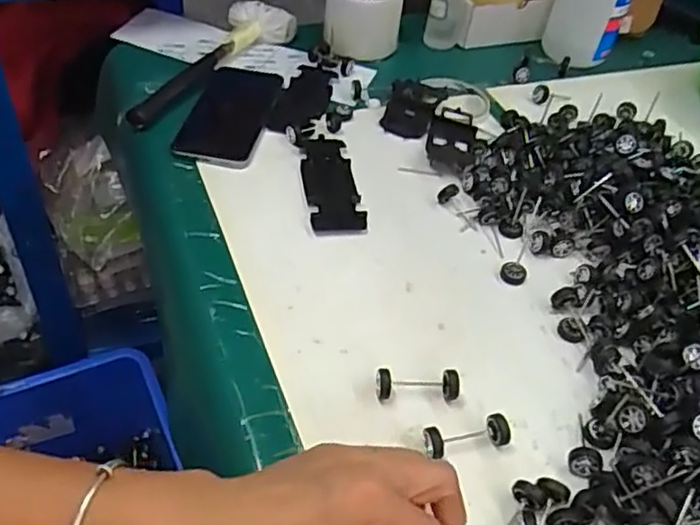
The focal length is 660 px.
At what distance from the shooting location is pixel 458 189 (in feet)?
1.95

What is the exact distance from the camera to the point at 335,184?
58.7 centimetres

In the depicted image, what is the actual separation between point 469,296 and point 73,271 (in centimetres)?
69.2

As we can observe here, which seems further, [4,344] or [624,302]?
[4,344]

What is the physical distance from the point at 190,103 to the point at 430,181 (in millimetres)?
256

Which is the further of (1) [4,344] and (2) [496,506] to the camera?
(1) [4,344]

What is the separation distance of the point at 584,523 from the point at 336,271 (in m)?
0.24

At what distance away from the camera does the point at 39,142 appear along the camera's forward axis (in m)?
0.84

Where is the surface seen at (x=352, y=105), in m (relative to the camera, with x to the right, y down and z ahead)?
(0.002, -0.167, 0.696)

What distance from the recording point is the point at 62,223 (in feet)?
2.87

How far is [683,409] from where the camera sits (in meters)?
0.41

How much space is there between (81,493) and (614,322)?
384 millimetres

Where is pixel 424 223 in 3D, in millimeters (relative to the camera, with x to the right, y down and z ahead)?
(65, -34, 577)

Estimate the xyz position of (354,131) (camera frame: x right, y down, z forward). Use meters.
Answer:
(0.005, -0.132, 0.662)

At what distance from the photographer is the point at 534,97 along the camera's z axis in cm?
74.8

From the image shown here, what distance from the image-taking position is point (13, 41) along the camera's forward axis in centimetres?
90.1

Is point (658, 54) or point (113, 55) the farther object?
point (658, 54)

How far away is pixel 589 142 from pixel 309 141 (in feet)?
0.88

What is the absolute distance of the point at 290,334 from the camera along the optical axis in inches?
18.34

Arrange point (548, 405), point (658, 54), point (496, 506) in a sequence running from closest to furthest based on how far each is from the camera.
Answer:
point (496, 506) → point (548, 405) → point (658, 54)

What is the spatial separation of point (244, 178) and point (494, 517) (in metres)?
0.35

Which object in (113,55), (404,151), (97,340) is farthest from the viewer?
(97,340)

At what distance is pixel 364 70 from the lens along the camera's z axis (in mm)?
747
